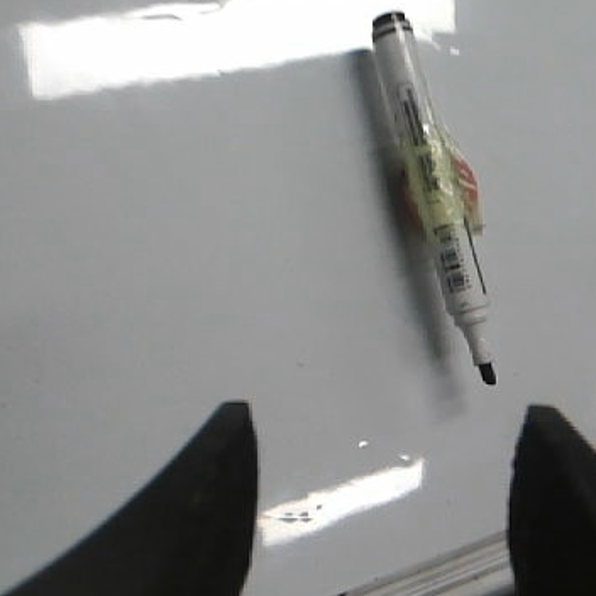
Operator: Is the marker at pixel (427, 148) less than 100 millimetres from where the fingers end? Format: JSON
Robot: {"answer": false}
